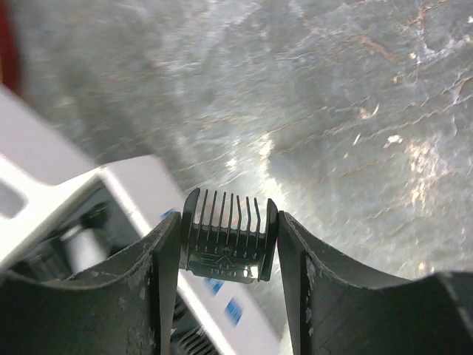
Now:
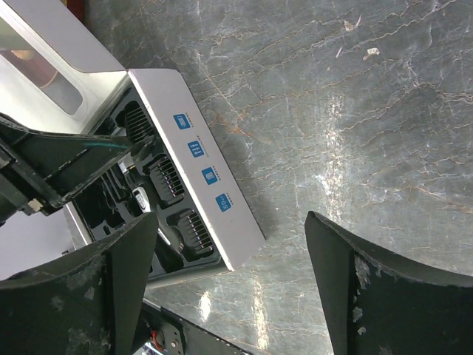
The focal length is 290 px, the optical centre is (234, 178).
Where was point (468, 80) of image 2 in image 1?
out of view
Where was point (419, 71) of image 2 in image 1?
[446, 159]
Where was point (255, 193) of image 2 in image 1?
[264, 288]
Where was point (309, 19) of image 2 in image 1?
[319, 106]
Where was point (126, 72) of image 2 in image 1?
[98, 170]
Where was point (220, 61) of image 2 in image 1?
[211, 145]
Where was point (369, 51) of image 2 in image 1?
[390, 139]
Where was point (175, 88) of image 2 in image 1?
[157, 179]
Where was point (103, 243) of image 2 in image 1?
on the gripper
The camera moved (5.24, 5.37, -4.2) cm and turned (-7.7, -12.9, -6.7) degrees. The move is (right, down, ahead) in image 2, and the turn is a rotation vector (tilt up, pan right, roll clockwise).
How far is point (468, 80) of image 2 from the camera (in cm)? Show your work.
Same point in image 1: out of view, so can't triangulate
Depth by eye ≈ 17.4 cm
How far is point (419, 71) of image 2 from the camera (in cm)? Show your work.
Same point in image 1: (446, 159)
Lens distortion: small
Corrected for the turn = (446, 159) rotated by (7.7, 12.9, 6.7) degrees = (576, 146)
Shift in x = 576 - 419 = 157 px
Pixels from centre = 576 - 234 = 342 px
Depth = (focal length × move right - pixels from centre × move ahead) / shift = (290 × 5.24 - 342 × (-4.2)) / 157 = (1519.6 - (-1436.4)) / 157 = 2956 / 157 = 18.8 cm
